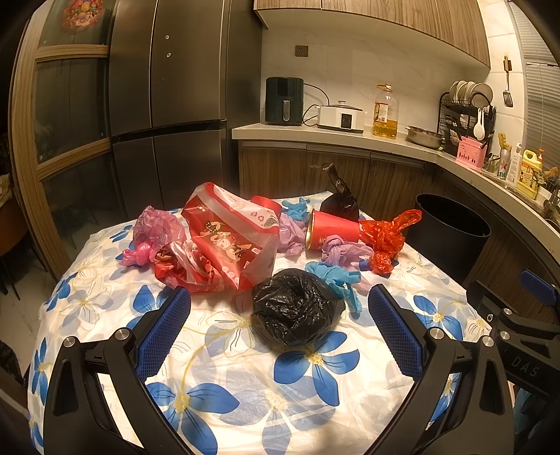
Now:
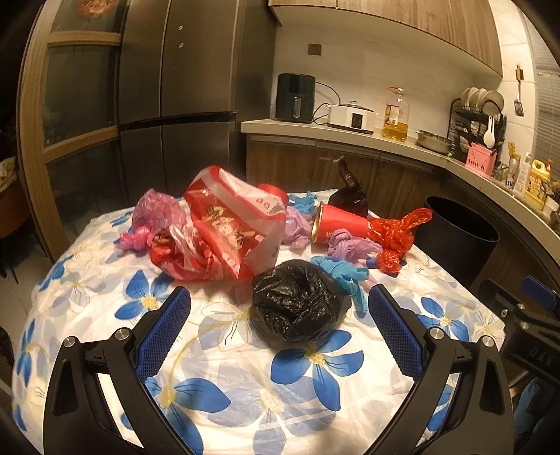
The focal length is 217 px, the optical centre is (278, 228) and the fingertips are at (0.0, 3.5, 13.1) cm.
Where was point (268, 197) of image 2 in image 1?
[262, 211]
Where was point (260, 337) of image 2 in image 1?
[262, 342]
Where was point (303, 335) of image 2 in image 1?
[301, 339]
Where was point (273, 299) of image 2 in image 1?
[272, 308]
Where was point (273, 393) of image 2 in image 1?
[277, 393]
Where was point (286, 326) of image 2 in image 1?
[284, 331]
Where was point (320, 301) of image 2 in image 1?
[314, 307]
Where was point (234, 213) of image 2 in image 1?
[230, 227]
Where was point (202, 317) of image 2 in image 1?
[207, 327]
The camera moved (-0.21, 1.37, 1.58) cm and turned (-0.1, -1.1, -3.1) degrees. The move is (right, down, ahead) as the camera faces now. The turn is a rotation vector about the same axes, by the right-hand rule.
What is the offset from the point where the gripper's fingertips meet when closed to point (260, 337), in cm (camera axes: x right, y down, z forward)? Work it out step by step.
Same point in image 1: (262, 342)
Lens distortion: too large to triangulate
Depth ~ 20.5 cm
Right of the camera ~ -1.9 cm
Down from the camera ~ 11.3 cm
From the fingertips = (right, down, depth) - fingertips = (-1.9, 11.3, 20.5) - (0.0, 3.5, 13.1) = (-1.9, 7.8, 7.4) cm
If I closed now, would that point be between the fingertips? no
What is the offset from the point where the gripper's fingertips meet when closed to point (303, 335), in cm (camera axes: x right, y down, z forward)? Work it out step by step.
Same point in image 1: (301, 339)
Lens distortion: too large to triangulate
Depth ~ 16.7 cm
Right of the camera ~ 2.1 cm
Down from the camera ~ 9.1 cm
From the fingertips = (right, down, depth) - fingertips = (2.1, 9.1, 16.7) - (0.0, 3.5, 13.1) = (2.1, 5.6, 3.6) cm
If I closed now, would that point be between the fingertips? no
